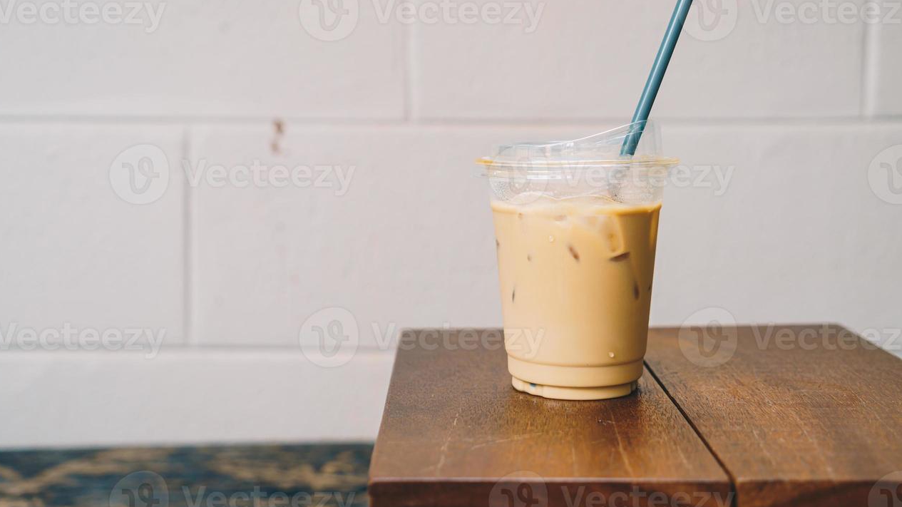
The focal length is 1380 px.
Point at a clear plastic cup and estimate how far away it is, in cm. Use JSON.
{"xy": [576, 260], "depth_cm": 67.6}
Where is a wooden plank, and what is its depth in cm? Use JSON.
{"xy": [532, 452], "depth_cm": 61.9}
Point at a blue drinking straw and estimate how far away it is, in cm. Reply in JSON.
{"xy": [666, 48], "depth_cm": 68.7}
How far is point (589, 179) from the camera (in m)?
0.673
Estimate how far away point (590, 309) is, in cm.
67.9
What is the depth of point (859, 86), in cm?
102.5
